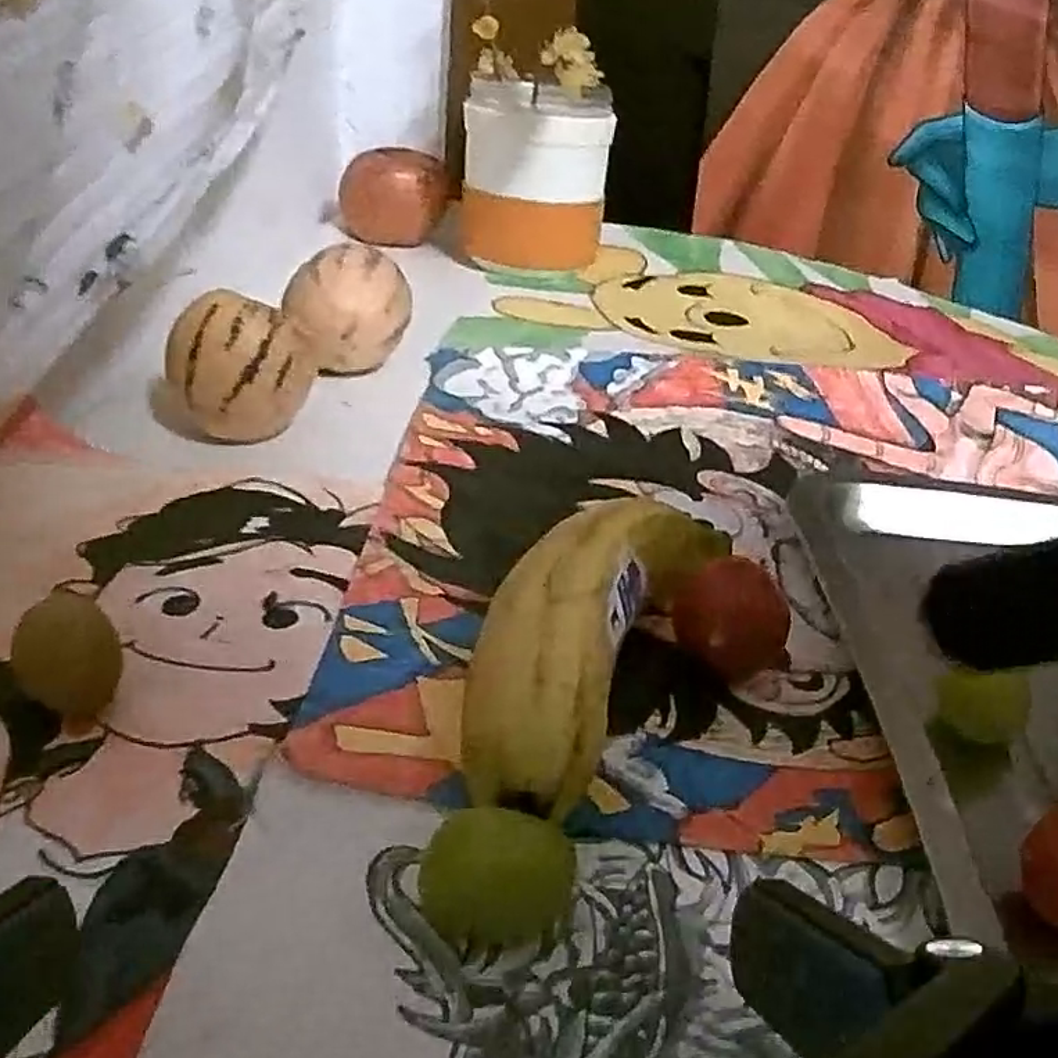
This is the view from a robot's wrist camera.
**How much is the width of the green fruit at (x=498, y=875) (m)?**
0.027 m

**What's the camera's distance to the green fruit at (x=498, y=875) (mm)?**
173 mm

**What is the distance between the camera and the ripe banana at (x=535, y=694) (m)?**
0.197 m

